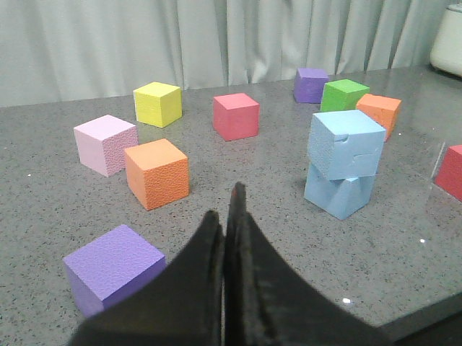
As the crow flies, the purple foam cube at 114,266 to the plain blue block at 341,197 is 26.7 centimeters.
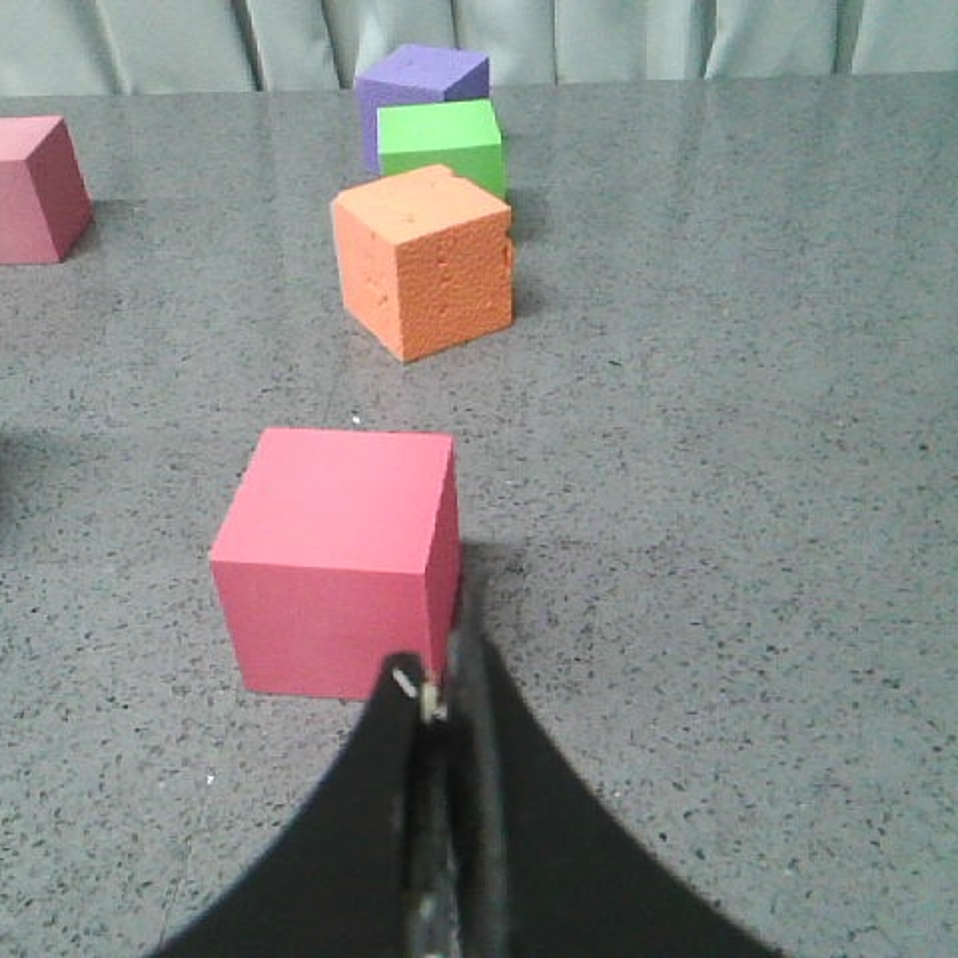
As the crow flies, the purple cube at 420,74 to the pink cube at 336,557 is 39.1 centimeters.
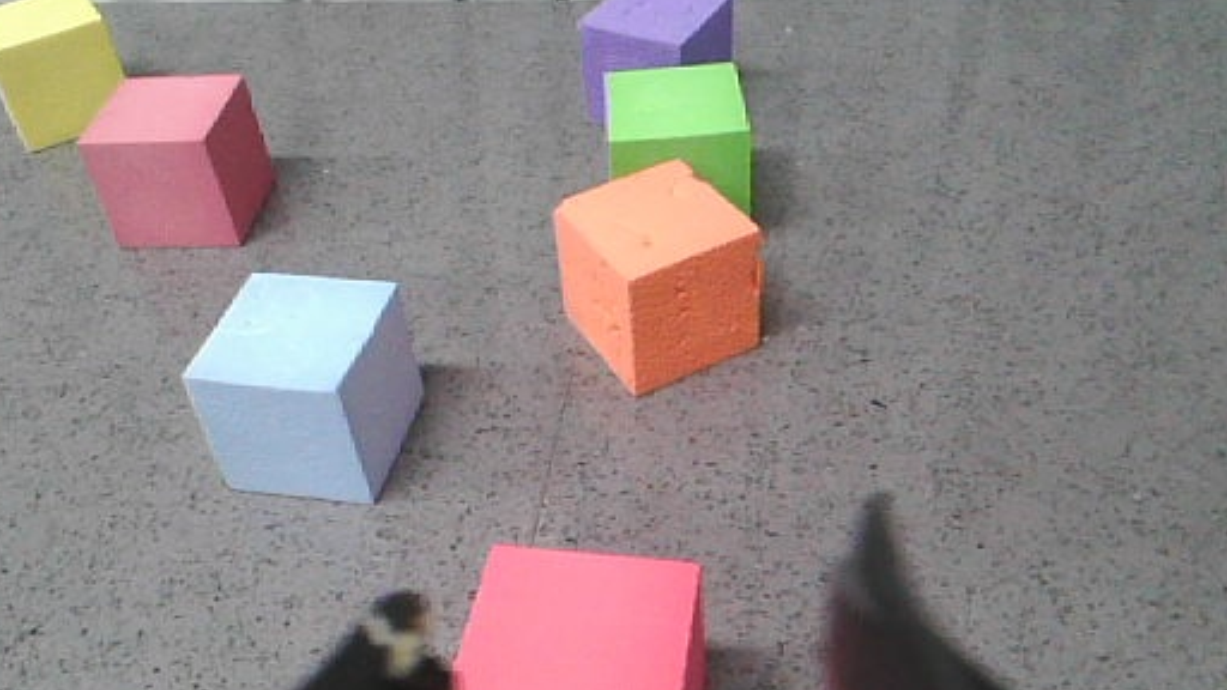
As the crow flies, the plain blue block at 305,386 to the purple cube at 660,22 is 28.2 centimeters.
